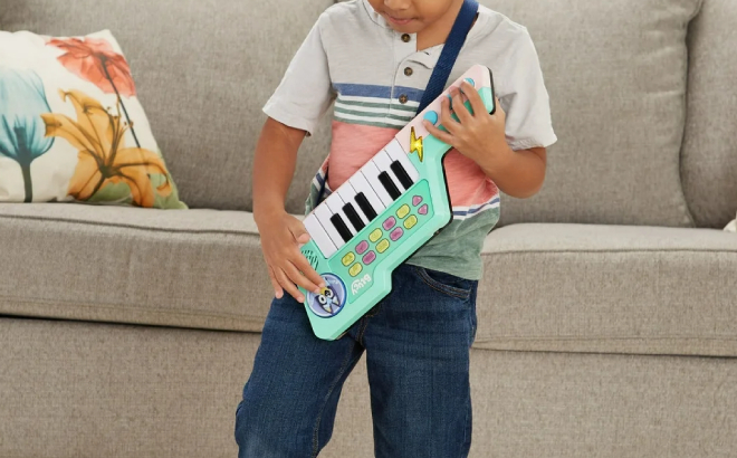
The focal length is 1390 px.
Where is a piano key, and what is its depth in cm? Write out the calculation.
Position in the image: (328, 225)
Edge pixels: (318, 206), (340, 248)
Apparent span = sqrt((340 - 318)^2 + (248 - 206)^2) = 47 px
True span ≈ 6.3 cm
Depth = focal length * true span / apparent span = 1390 * 6.3 / 47 = 186.3 cm
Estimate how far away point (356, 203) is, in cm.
183.3
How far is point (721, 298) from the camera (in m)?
2.379
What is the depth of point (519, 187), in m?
1.870
